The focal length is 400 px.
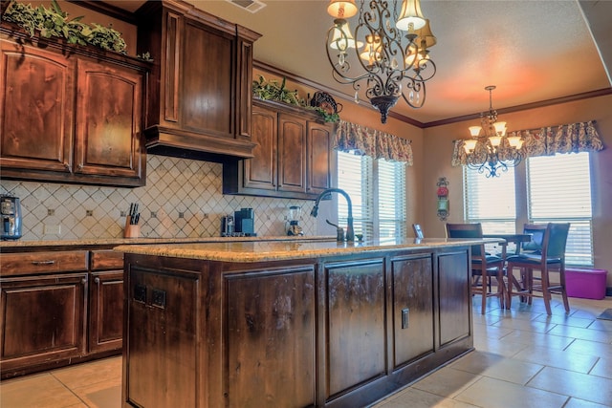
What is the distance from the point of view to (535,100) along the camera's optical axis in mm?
6305

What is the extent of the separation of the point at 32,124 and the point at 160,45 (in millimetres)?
1224

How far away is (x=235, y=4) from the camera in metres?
3.70

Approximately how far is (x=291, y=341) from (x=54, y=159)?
2.40 meters

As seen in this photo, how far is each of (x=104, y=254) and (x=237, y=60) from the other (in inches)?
87.2

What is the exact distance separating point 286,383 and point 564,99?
632cm

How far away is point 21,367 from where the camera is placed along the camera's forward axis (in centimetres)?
272

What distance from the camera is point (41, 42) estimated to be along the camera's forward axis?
302 centimetres

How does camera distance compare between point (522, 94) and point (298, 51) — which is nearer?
point (298, 51)

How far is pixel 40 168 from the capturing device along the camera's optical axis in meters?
3.00

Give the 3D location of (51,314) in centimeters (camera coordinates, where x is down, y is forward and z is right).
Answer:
(78, 285, -179)

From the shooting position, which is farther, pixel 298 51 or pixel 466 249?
pixel 298 51

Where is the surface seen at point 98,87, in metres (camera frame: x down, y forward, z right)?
(-0.96, 3.31, -1.70)

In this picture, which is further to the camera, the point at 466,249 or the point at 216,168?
the point at 216,168

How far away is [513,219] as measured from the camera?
657 cm

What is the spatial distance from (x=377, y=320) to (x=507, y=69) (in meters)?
4.14

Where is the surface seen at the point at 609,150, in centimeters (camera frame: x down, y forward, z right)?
(-76, 573, 430)

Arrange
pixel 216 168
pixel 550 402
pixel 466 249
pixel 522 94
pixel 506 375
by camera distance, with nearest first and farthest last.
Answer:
pixel 550 402 < pixel 506 375 < pixel 466 249 < pixel 216 168 < pixel 522 94

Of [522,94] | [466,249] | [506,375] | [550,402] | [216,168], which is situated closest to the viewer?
[550,402]

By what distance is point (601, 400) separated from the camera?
7.52 feet

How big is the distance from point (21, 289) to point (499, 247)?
21.6 feet

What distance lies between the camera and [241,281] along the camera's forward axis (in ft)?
5.56

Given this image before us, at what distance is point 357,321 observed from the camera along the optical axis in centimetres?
223
